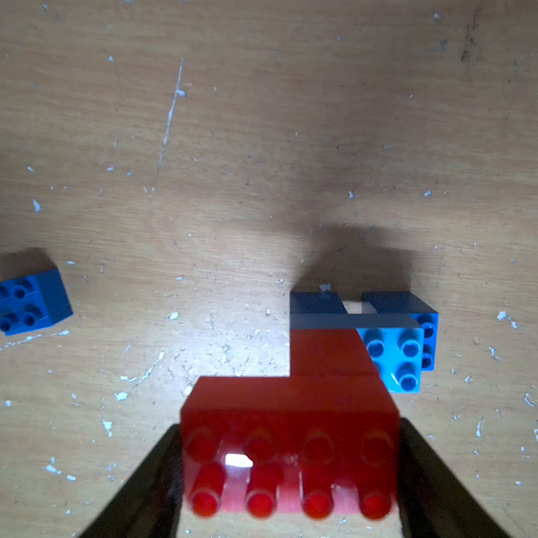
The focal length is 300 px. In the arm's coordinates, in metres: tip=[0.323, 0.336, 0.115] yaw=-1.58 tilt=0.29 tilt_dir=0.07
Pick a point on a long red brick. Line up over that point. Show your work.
Long red brick: pixel (290, 418)
Spot straight below the gripper: (281, 439)
Error right in the image ≈ 0.003 m
Error up in the image ≈ 0.016 m
Image right, in the arm's axes = (cos(yaw), sin(yaw)) = (cos(-1.58), sin(-1.58)) = (-0.009, -1.000)
Image up, in the arm's axes = (-sin(yaw), cos(yaw)) = (1.000, -0.009)
Move = error right × image right + error up × image up = 0.003 × (-0.009, -1.000) + 0.016 × (1.000, -0.009) = (0.016, -0.003) m
New position = tip + move = (0.323, 0.336) + (0.016, -0.003) = (0.339, 0.333) m
Distance to move = √(0.016² + (-0.003)²) = 0.016 m
Lined up before moving (within 0.02 m)? 0.016 < 0.02, so yes
